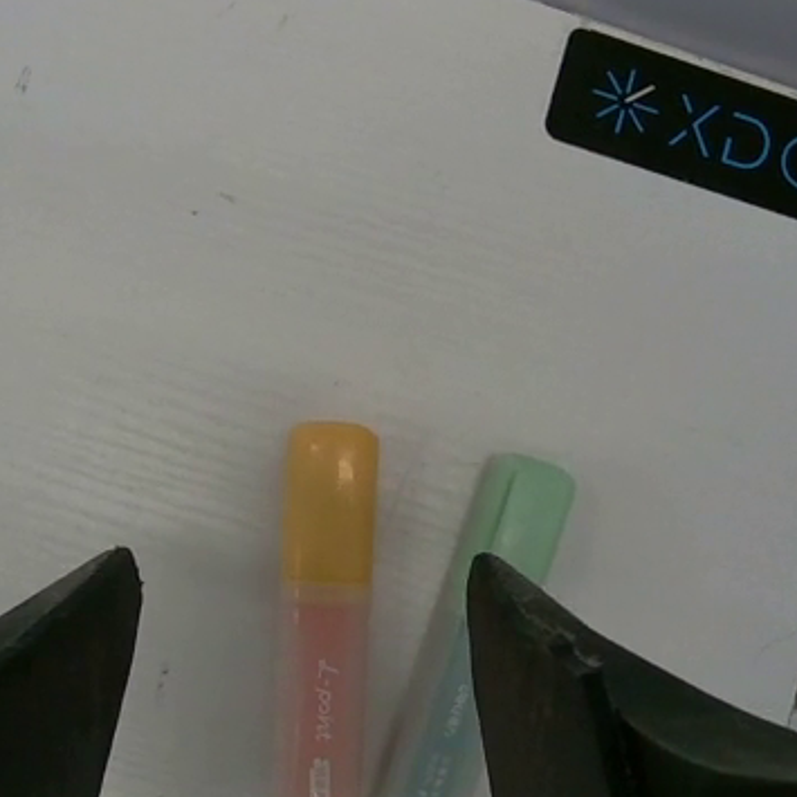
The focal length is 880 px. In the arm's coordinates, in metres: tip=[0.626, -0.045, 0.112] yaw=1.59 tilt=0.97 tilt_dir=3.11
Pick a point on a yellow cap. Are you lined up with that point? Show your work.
Yellow cap: pixel (328, 526)
Going straight down, the gripper lands at: (289, 562)
Gap right in the picture ~ 0.010 m
Gap up in the picture ~ 0.010 m
Picture right, in the arm's axes = (cos(yaw), sin(yaw)) = (cos(1.59), sin(1.59)) = (-0.019, 1.000)
Picture up, in the arm's axes = (-sin(yaw), cos(yaw)) = (-1.000, -0.019)
Move = gap right * picture right + gap up * picture up = 0.010 * (-0.019, 1.000) + 0.010 * (-1.000, -0.019) = (-0.010, 0.010) m
Target = tip + move = (0.626, -0.045) + (-0.010, 0.010) = (0.616, -0.035) m
Length of the move = sqrt((-0.010)**2 + 0.010**2) = 0.014 m
Lined up (within 0.02 m)? 0.014 < 0.02, so yes
